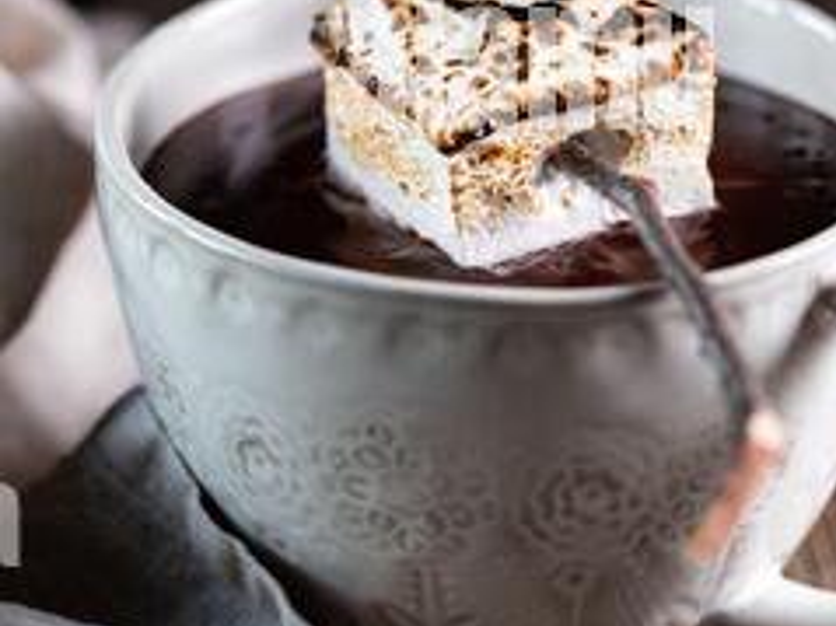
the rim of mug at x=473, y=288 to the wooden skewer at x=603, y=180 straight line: 2.7 cm
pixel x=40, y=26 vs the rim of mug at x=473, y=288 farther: Pixel x=40, y=26
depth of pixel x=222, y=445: 47.3 cm
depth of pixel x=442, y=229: 47.0 cm
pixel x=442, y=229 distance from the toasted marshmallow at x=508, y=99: 1.9 cm
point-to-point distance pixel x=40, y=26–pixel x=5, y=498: 9.8 cm
